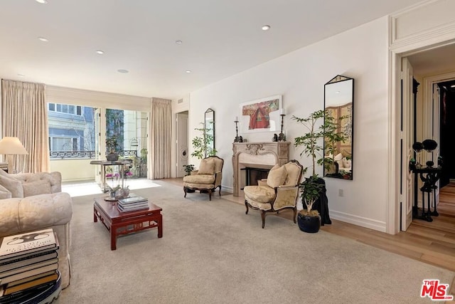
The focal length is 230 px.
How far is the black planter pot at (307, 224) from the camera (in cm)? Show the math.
Endpoints: (297, 223), (320, 223)
True span ≈ 31.1 cm
Apparent span = 320 − 297 = 23 px
Distance = focal length × true span / apparent span = 230 × 31.1 / 23 = 311.0 cm
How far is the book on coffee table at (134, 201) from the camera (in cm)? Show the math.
Endpoints: (118, 202), (147, 198)
True span ≈ 36.8 cm
Apparent span = √((147 − 118)² + (202 − 198)²) = 29 px
Distance = focal length × true span / apparent span = 230 × 36.8 / 29 = 291.9 cm
